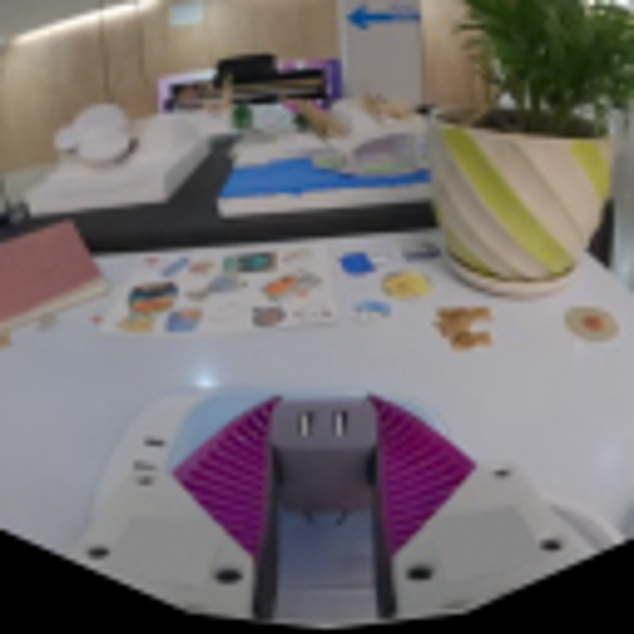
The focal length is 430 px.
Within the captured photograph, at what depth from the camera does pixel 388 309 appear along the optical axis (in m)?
0.376

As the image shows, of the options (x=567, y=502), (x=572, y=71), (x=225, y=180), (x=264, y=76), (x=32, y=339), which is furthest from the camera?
(x=264, y=76)

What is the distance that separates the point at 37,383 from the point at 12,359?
5.8 centimetres

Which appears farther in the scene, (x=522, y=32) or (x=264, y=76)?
(x=264, y=76)

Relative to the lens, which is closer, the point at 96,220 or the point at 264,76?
the point at 96,220

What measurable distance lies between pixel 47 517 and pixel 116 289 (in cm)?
28.8

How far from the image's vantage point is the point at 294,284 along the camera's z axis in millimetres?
423

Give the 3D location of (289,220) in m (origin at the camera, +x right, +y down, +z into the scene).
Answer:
(-0.040, -0.140, 0.621)

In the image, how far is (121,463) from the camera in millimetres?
216

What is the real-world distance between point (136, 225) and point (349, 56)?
10.214 feet

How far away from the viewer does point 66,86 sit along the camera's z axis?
463.0 centimetres

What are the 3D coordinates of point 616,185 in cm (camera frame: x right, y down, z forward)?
(264.2, -102.3, 300.4)

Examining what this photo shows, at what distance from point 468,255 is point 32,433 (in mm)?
383

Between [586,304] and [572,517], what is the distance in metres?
0.231

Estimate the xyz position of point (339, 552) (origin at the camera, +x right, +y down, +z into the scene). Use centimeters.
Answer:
(0.9, 10.2, 16.4)

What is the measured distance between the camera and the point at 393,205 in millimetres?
624

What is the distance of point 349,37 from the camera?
9.620ft

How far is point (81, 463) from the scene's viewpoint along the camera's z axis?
239 mm

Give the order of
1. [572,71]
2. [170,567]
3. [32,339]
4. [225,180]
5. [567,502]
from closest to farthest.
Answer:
[170,567] → [567,502] → [572,71] → [32,339] → [225,180]

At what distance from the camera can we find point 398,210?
2.013ft

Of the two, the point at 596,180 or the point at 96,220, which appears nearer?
the point at 596,180

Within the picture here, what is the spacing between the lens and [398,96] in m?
3.225
